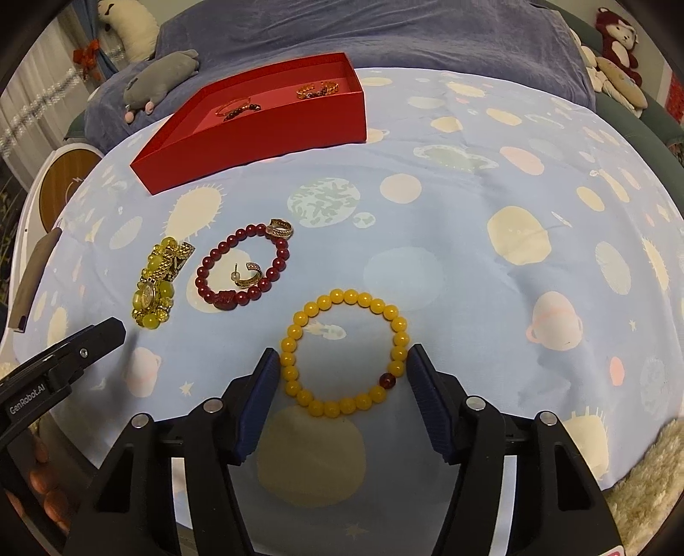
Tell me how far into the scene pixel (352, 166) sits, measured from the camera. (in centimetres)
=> approximately 19.4 cm
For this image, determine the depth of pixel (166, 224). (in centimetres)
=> approximately 19.5 cm
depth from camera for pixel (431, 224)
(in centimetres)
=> approximately 15.6 cm
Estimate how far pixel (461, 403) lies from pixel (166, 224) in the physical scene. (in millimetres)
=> approximately 250 mm
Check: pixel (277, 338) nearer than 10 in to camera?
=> yes
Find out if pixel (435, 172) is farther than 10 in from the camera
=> no
